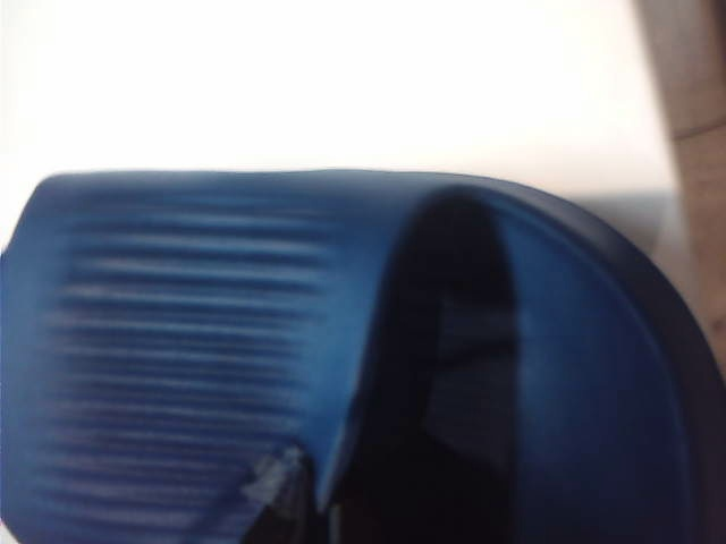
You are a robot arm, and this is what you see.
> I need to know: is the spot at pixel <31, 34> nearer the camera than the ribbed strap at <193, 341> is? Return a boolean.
false
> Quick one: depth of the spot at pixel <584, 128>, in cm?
about 12.0 cm
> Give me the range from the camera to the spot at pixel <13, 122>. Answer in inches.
about 8.9 in
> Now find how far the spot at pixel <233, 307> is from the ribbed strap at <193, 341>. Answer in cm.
about 1.1 cm
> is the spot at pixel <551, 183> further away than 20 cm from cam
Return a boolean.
false
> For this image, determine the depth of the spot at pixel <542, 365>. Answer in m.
about 0.121 m
